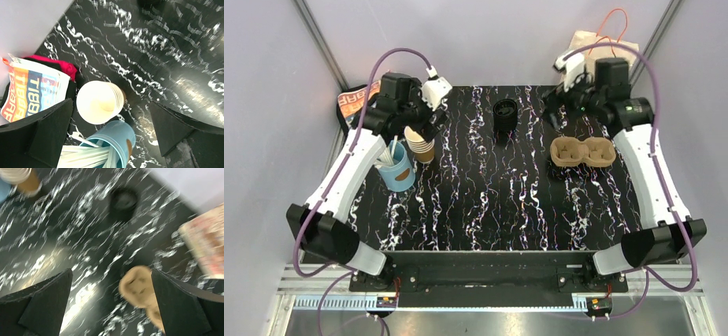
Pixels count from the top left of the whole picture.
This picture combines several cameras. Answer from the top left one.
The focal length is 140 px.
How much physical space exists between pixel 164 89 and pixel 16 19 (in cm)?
47.7

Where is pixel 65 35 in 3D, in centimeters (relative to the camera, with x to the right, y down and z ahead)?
(-17.0, -17.8, 48.8)

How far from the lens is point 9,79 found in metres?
0.534

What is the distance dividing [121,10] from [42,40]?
1.036 feet

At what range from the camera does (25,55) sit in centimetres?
50.8

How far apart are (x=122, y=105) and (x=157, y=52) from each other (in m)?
0.191

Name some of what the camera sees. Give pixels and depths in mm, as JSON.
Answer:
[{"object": "orange printed packet", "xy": [32, 91], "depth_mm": 452}]

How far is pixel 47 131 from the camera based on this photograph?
93mm

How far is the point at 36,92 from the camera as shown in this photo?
0.448 metres

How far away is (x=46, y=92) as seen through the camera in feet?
1.422

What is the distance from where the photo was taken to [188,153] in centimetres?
7.6

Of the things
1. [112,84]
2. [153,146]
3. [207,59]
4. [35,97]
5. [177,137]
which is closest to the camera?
[177,137]

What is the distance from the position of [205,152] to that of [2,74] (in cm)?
62.5

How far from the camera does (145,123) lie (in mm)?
394

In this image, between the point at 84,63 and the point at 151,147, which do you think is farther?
the point at 84,63

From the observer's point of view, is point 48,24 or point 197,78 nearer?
point 197,78

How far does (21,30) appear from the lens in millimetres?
430

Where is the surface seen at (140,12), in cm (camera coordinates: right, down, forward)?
(8.3, -22.0, 40.8)
